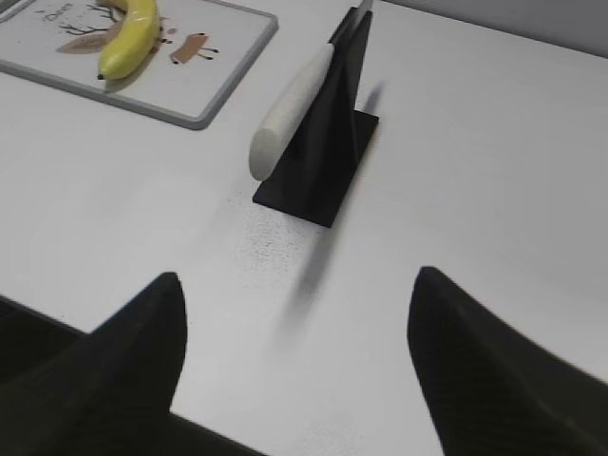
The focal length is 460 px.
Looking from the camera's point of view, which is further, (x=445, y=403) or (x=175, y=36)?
(x=175, y=36)

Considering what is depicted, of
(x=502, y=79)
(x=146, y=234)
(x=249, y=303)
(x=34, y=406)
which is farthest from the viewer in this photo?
(x=502, y=79)

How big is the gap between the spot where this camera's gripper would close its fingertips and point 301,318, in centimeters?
25.4

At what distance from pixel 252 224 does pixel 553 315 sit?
0.854 feet

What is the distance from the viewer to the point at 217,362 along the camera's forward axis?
34.6 cm

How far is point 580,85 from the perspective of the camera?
550 millimetres

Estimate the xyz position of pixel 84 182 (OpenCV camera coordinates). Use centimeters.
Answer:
(-20.8, -2.6, 43.9)

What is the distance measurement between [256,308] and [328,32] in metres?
0.38

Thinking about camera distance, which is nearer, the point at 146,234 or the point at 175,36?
the point at 146,234

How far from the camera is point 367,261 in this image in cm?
40.1

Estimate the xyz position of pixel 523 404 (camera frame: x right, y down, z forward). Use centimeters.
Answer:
(3.1, 2.8, 6.8)

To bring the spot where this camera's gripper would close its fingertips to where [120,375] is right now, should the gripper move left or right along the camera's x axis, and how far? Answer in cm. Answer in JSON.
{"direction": "left", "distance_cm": 3.1}

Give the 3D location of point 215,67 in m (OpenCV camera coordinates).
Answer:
(-0.105, -0.165, 0.541)

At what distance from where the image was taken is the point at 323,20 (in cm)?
61.1

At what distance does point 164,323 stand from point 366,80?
0.49 meters

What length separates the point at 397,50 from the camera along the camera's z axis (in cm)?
57.9

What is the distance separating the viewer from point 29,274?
381mm

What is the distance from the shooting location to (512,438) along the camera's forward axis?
0.07 m

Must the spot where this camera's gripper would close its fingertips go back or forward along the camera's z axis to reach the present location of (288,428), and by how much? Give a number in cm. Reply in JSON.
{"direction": "forward", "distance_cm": 20.0}

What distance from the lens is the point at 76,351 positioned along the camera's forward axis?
8.2 centimetres

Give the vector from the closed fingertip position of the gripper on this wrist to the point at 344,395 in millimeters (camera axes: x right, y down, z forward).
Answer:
(29, 107, 214)

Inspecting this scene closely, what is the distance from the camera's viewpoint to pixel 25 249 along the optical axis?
1.295 ft

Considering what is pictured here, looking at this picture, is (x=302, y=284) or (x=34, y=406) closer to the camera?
(x=34, y=406)

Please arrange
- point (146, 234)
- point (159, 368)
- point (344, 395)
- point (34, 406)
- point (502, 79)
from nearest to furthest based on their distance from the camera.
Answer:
point (34, 406) → point (159, 368) → point (344, 395) → point (146, 234) → point (502, 79)

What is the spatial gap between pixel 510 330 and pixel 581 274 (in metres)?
0.37

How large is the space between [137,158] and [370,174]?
23.1cm

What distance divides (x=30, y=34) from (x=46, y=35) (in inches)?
0.73
